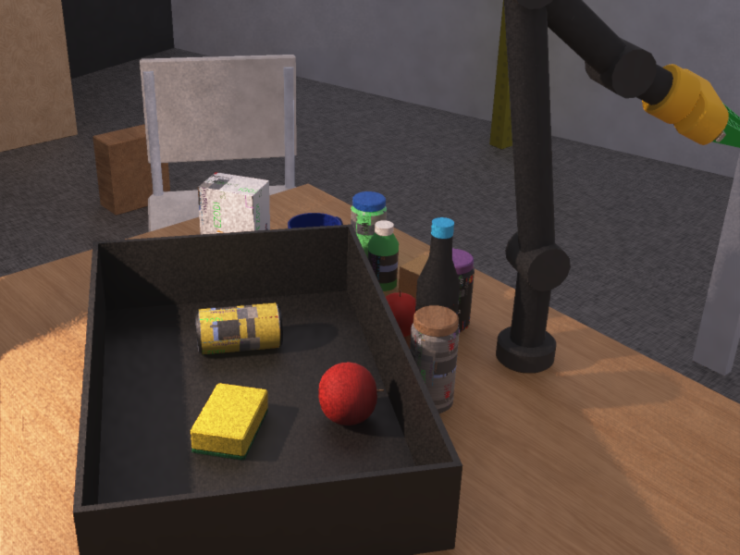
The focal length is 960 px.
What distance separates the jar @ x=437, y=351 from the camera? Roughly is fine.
Approx. 4 feet.
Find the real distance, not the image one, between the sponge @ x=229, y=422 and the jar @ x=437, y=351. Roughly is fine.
Approx. 1 foot.
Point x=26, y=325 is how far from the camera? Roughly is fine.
Approx. 5 feet.
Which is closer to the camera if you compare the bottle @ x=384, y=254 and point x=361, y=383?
Point x=361, y=383.
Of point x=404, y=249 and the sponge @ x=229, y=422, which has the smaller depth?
The sponge @ x=229, y=422.
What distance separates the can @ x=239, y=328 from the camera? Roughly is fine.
Approx. 5 feet.
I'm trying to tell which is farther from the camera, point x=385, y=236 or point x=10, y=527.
Point x=385, y=236.
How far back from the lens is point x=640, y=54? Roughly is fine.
Approx. 4 feet.
